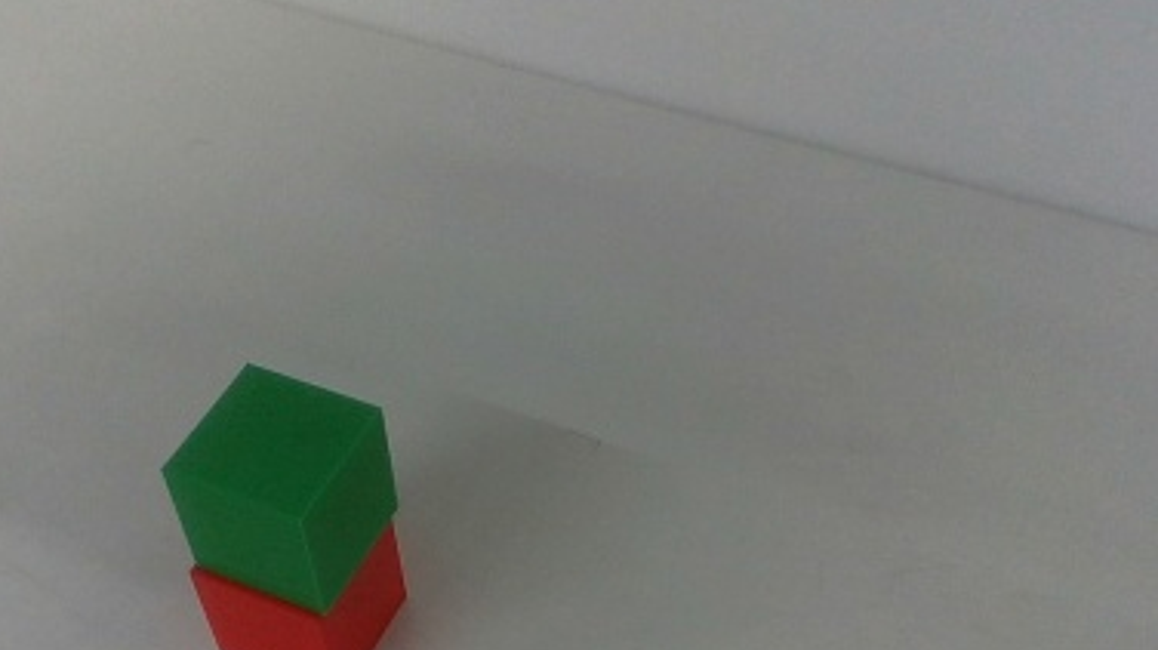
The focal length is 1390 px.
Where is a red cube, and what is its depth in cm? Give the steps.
Location: (306, 645)
Edges: (219, 643), (403, 602)
Size in the image = √((403 - 219)² + (643 - 602)²) = 189 px
Actual size ≈ 6.6 cm
Distance from the camera = focal length × actual size / size in the image = 1390 × 6.6 / 189 = 48.5 cm
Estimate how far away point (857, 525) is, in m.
0.519
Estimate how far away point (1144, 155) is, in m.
0.587
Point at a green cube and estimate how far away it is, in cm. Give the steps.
Location: (278, 469)
Edges: (183, 445), (386, 526)
Size in the image = √((386 - 183)² + (526 - 445)²) = 219 px
Actual size ≈ 7.1 cm
Distance from the camera = focal length × actual size / size in the image = 1390 × 7.1 / 219 = 45.1 cm
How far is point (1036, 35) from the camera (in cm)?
57.2
